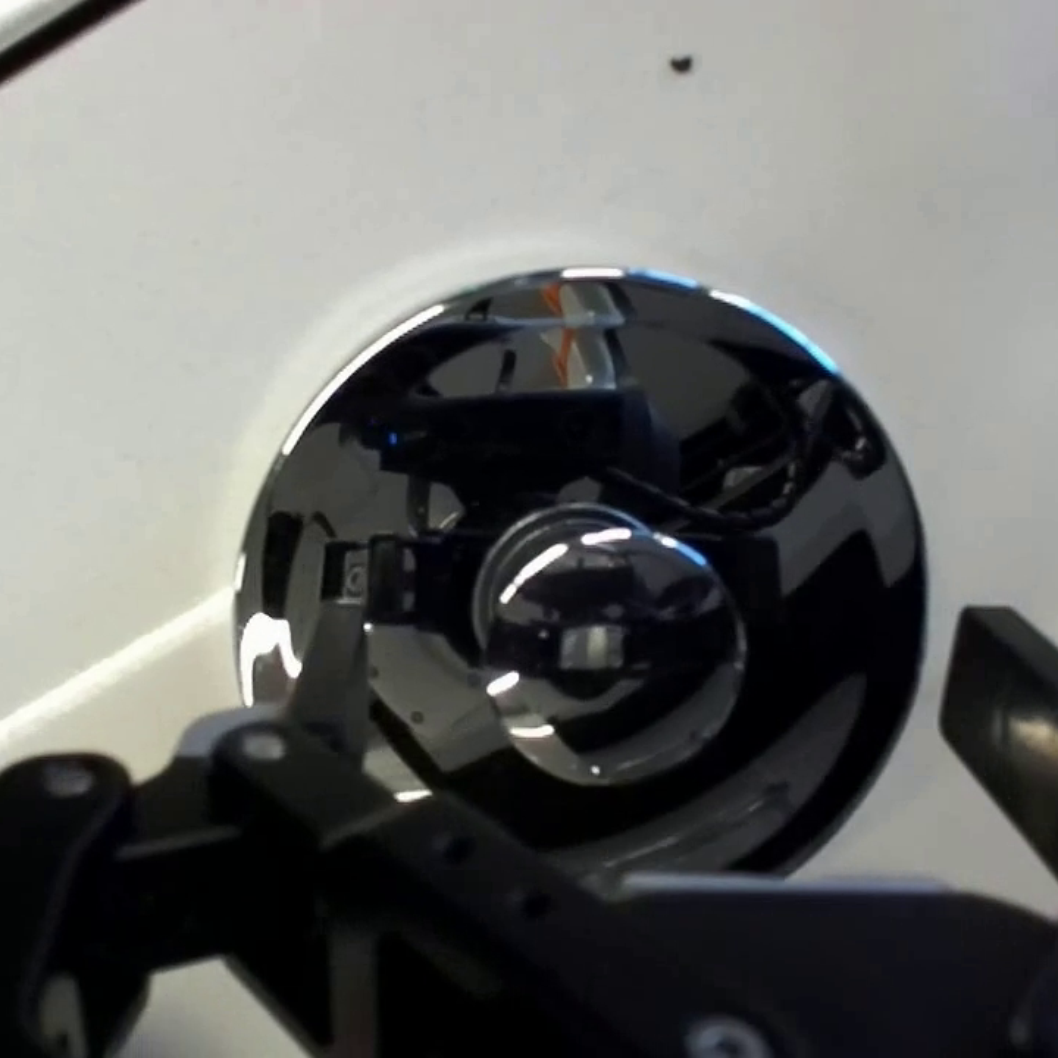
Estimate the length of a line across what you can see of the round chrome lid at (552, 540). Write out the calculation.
True size ≈ 12.9 cm
Endpoints: (294, 433), (913, 691)
Apparent size = √((913 − 294)² + (691 − 433)²) = 671 px
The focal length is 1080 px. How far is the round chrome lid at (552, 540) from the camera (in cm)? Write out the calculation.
Depth = focal length × true size ÷ apparent size = 1080 × 12.9 ÷ 671 = 20.8 cm
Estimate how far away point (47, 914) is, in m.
0.089
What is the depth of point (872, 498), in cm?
20.3
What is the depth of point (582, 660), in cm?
19.8
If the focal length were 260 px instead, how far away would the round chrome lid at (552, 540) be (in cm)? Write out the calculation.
Depth = focal length × true size ÷ apparent size = 260 × 12.9 ÷ 671 = 5.0 cm
